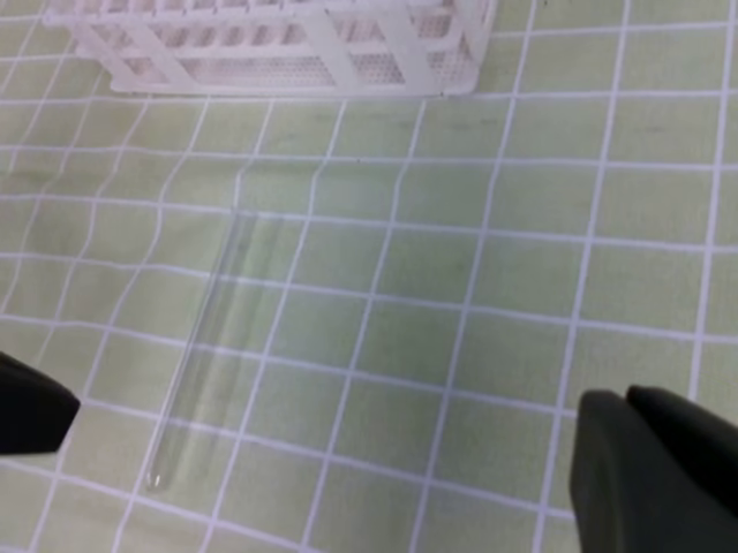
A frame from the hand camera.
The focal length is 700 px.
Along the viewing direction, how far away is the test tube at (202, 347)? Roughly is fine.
14 in
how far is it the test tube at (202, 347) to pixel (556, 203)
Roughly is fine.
7 in
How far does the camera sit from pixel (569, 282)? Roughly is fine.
12 in
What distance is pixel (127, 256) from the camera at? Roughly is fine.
16 in
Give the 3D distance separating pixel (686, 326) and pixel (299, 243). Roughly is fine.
7 in
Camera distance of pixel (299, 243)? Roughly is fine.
14 in
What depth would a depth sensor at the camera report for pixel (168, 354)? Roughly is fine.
14 in
